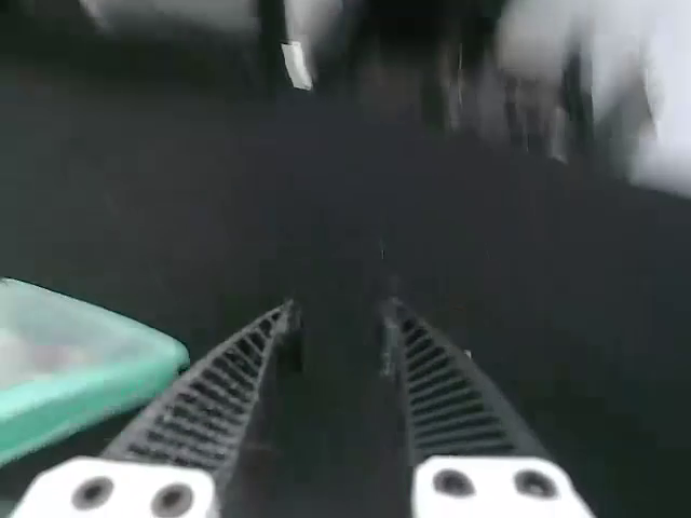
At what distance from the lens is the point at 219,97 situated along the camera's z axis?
40.4cm

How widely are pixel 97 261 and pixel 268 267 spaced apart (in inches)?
4.34

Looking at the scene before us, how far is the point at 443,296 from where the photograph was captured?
12.50 inches

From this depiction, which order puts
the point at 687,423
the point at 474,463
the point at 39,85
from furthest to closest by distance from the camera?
the point at 39,85
the point at 687,423
the point at 474,463

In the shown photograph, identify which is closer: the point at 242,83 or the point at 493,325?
the point at 493,325

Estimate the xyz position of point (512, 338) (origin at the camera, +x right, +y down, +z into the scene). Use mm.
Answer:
(108, 53, 305)

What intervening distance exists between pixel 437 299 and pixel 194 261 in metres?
0.161

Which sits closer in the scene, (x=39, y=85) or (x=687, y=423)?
(x=687, y=423)

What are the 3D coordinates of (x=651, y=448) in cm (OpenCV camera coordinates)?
(17.5, 11.0, 27.4)

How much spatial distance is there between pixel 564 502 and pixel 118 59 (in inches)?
18.25

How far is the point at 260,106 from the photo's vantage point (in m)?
0.400

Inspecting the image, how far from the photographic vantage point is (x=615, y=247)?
342mm

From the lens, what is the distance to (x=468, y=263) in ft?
1.084

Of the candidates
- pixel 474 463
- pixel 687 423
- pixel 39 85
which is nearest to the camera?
pixel 474 463

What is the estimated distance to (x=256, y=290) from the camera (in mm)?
313

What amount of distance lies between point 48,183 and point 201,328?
16.6 centimetres

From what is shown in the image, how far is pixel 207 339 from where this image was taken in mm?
294

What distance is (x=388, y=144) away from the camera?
0.384m

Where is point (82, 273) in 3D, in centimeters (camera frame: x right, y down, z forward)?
(-16.4, 1.3, 31.5)

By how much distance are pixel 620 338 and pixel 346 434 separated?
0.599 feet

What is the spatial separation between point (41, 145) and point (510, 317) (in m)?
0.360

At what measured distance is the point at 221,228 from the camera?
337mm
